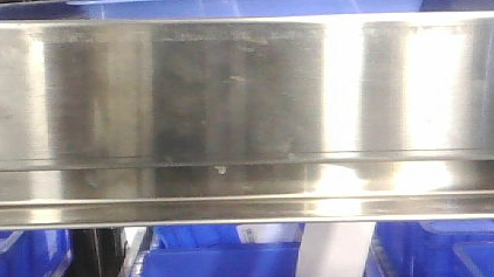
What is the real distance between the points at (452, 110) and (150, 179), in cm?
15.6
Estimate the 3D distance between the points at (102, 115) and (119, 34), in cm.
3.8
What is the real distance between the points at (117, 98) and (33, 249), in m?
0.853
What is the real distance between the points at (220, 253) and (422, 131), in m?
0.653
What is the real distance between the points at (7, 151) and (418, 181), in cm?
20.9
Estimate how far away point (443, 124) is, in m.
0.271
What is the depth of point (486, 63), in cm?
26.4
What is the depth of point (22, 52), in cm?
25.8
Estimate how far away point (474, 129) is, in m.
0.273
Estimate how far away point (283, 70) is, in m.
0.263
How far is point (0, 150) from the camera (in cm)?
27.0
